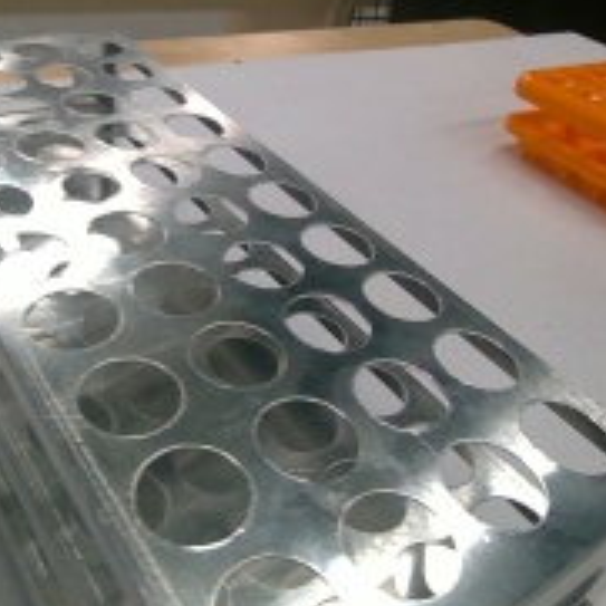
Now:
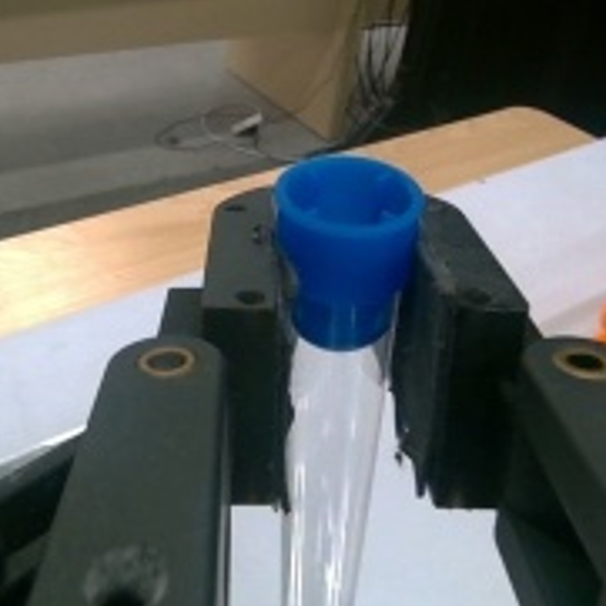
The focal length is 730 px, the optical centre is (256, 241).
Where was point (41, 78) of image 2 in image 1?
hidden
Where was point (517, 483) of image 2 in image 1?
on the gripper
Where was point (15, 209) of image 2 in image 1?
hidden
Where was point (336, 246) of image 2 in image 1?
moved
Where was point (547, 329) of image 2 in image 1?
[477, 123]
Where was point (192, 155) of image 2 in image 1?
hidden
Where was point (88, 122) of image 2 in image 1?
hidden
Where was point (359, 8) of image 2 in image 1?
out of view
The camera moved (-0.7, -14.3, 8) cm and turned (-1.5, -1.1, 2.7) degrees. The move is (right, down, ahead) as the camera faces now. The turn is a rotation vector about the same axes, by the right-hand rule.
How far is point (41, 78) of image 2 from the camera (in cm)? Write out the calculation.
Same point in image 1: hidden, so can't triangulate
Estimated depth ~ 223.0 cm
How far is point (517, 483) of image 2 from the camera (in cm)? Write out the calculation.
Same point in image 1: it moves with the camera, so can't triangulate
Estimated depth ~ 7.6 cm
